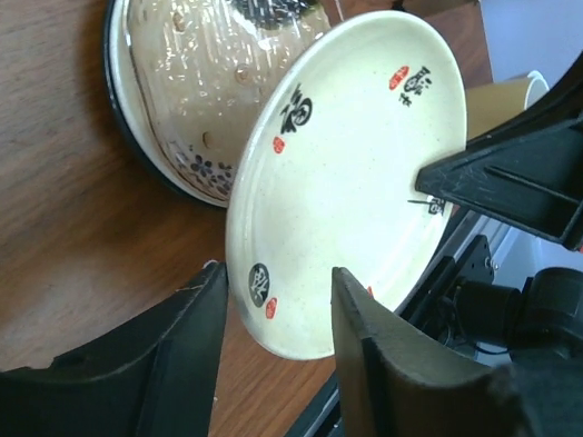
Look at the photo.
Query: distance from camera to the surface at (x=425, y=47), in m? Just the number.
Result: 0.181
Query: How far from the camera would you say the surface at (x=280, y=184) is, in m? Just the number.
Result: 0.173
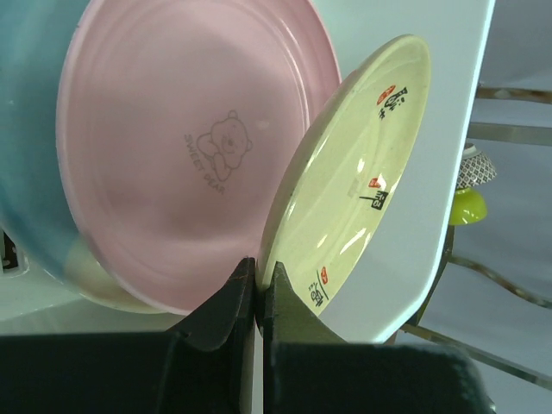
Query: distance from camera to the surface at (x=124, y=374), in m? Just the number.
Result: 0.030
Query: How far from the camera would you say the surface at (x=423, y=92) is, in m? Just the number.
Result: 0.181
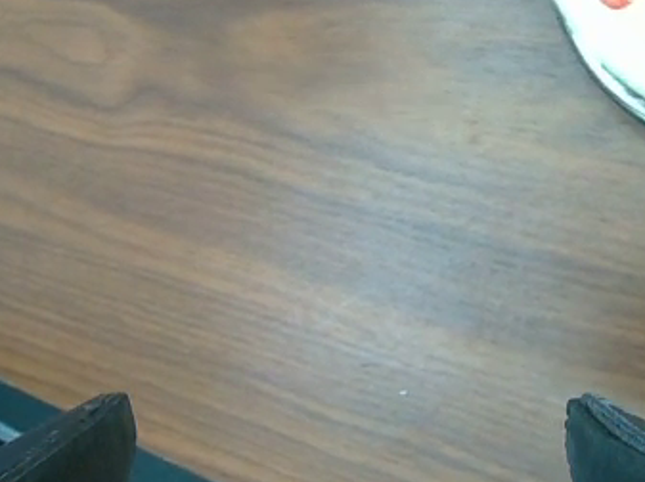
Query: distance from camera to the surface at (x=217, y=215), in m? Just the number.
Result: 0.322
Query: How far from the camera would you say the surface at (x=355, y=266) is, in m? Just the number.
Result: 0.290
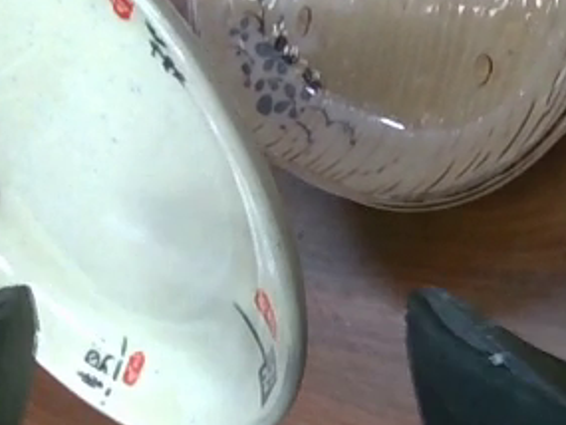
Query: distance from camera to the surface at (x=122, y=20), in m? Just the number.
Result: 0.150
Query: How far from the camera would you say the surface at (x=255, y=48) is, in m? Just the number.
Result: 0.259
